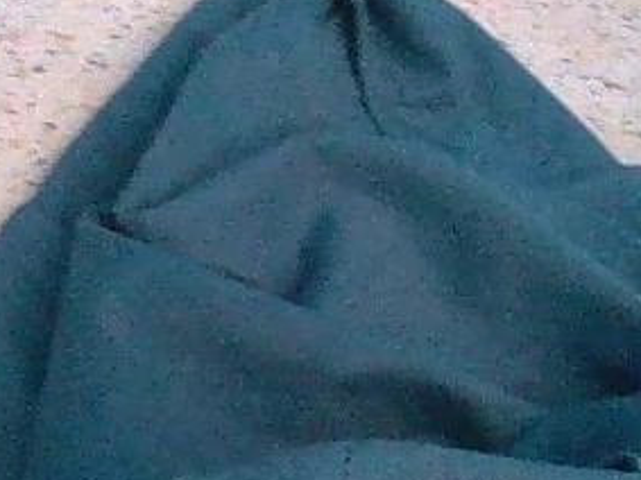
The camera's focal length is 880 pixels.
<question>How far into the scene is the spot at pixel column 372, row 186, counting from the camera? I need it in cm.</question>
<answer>20.9 cm</answer>
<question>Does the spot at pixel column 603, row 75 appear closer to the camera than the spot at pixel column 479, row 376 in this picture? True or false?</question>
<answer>false</answer>
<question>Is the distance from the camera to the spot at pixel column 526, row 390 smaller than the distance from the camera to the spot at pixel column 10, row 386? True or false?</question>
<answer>false</answer>
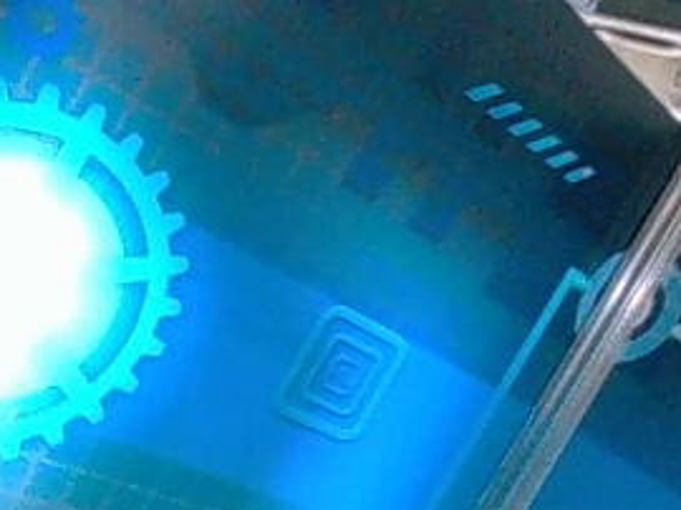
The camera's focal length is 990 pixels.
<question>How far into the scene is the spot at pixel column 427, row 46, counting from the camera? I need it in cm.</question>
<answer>84.3 cm</answer>
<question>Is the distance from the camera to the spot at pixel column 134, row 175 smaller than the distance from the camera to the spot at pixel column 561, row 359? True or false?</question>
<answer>true</answer>
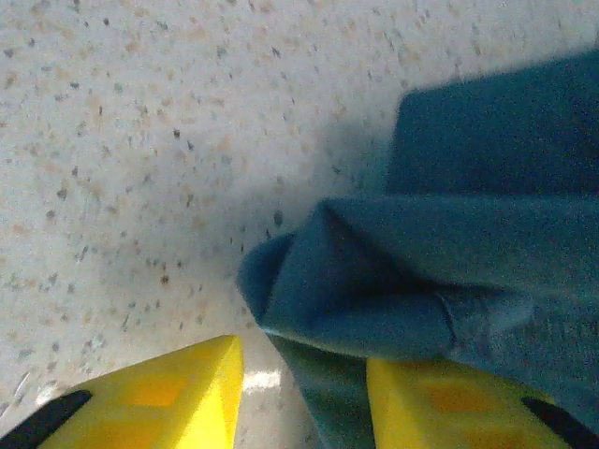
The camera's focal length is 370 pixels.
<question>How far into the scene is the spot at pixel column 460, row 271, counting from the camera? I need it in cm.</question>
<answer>6.7 cm</answer>
